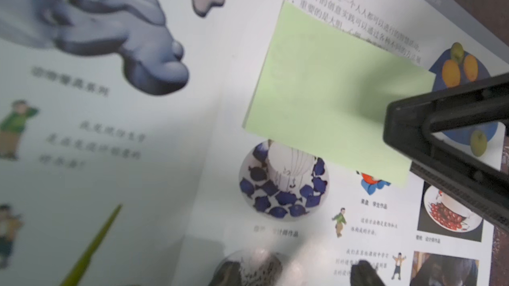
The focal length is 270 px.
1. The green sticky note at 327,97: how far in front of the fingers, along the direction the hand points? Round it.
Estimated 2 in.
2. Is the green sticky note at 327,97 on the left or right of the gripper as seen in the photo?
Hmm, right.
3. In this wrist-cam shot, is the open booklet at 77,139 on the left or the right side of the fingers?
Left, judging by the image.
